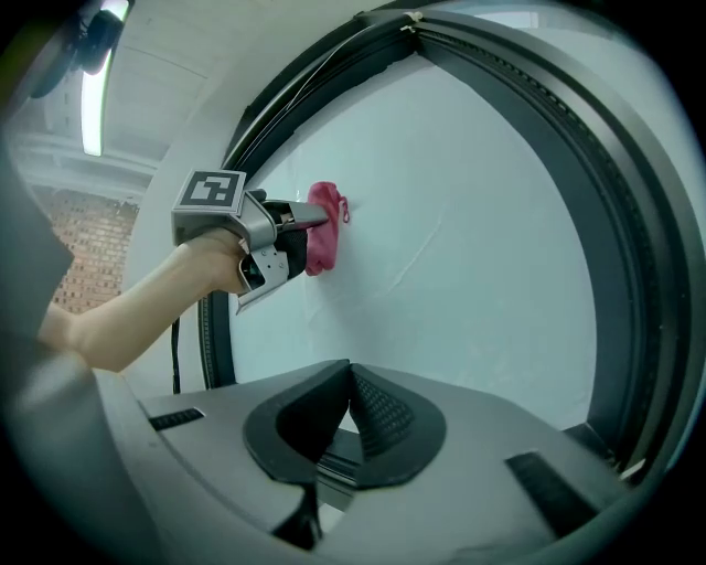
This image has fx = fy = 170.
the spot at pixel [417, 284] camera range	19.5 centimetres
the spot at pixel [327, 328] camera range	26.1 centimetres
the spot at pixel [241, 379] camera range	42.5 centimetres
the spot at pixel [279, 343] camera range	32.5 centimetres
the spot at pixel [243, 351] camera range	42.0 centimetres
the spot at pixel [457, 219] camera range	17.4 centimetres
